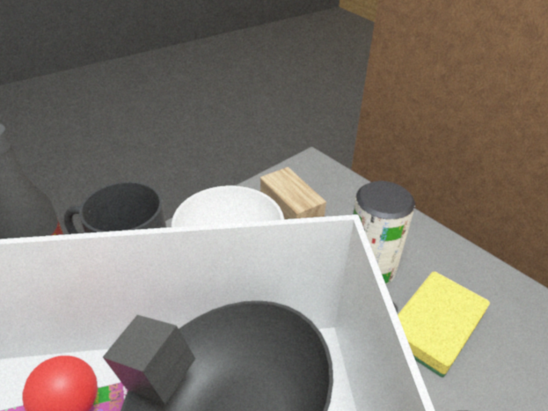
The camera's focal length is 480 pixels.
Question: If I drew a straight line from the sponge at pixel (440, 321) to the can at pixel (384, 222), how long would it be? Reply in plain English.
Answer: Around 0.127 m.

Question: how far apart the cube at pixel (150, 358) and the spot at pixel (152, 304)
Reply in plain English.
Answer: roughly 0.138 m

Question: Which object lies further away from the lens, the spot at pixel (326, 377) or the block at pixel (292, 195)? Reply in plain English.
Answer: the block at pixel (292, 195)

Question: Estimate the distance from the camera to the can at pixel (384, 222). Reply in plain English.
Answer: The depth is 0.519 m.

